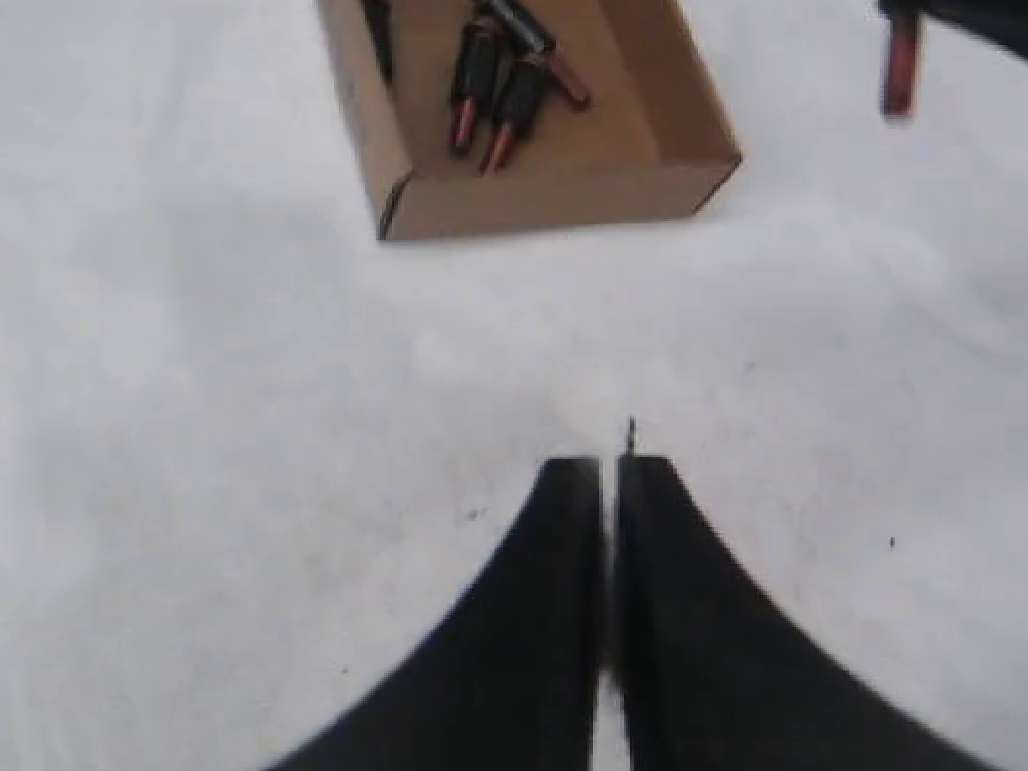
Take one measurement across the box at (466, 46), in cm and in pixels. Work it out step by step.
Physical size ≈ 15.0 cm
Endpoints: (332, 58), (686, 28)
Size in pixels = √((686 - 332)² + (58 - 28)²) = 355 px
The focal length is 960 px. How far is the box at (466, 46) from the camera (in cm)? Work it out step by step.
Distance from the camera = focal length × physical size / size in pixels = 960 × 15.0 / 355 = 40.6 cm
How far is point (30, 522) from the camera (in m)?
0.287
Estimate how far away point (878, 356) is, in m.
0.433
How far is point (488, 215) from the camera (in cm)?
37.7
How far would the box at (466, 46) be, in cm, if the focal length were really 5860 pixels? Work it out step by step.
Distance from the camera = focal length × physical size / size in pixels = 5860 × 15.0 / 355 = 247.6 cm
